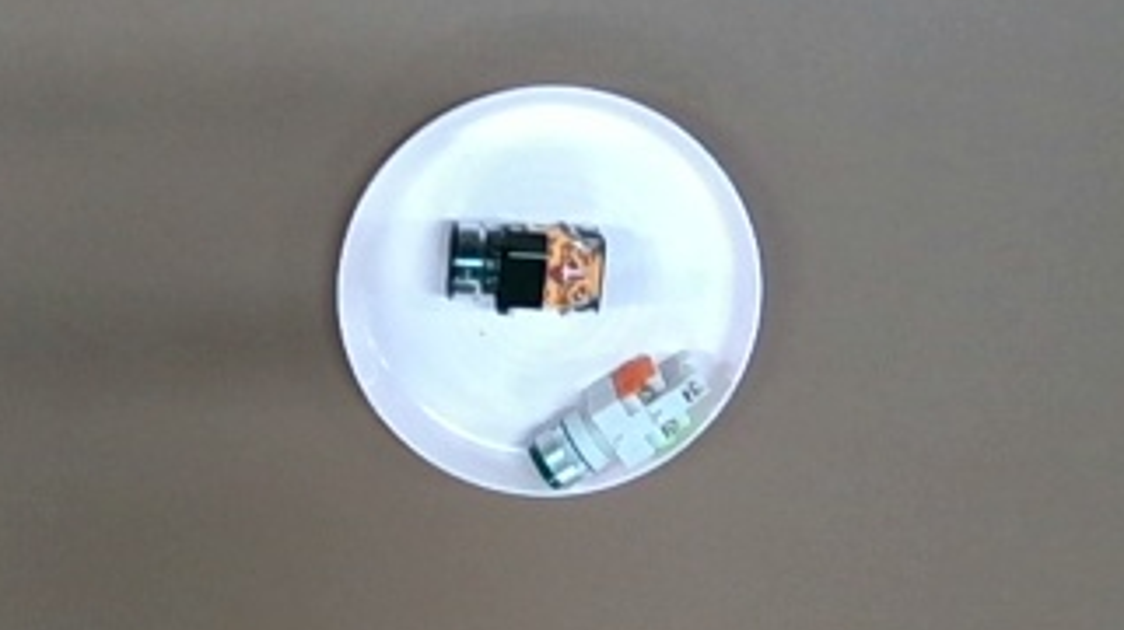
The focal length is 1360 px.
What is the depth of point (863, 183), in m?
0.593
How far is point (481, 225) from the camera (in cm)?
59.6
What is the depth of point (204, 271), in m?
0.613
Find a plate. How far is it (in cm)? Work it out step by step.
Pixel: (460, 379)
Opposite edges: (337, 292), (761, 292)
Span in pixels = 761 - 337 = 424 px
True span ~ 18.7 cm
Distance = focal length * true span / span in pixels = 1360 * 18.7 / 424 = 60.0 cm
